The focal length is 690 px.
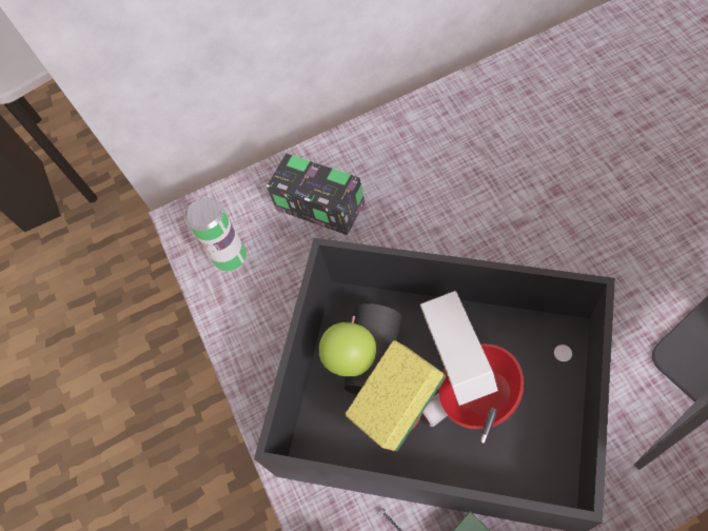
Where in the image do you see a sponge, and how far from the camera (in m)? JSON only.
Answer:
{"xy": [395, 396], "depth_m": 0.819}

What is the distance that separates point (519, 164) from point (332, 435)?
518 millimetres

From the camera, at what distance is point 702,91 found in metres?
1.118

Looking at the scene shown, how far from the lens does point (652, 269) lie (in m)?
0.987

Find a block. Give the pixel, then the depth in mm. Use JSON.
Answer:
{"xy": [458, 348], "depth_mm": 846}

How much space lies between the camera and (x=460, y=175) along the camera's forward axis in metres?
1.100

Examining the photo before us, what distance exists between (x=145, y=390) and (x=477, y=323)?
3.459ft

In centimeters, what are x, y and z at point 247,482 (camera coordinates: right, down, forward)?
(-24.6, 50.1, 160.7)

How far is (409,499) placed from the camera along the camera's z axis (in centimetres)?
87.0

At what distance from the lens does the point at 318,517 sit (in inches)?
35.07

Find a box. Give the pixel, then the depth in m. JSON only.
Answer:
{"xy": [316, 193], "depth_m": 1.031}

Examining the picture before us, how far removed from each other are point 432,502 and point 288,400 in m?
0.221

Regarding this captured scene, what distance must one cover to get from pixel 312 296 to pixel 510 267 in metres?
0.268

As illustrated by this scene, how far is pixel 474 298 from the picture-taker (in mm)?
984

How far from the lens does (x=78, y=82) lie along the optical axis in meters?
0.983

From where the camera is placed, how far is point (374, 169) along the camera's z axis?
44.29 inches

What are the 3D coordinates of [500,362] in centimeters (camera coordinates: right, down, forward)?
(19.3, 12.8, 89.2)
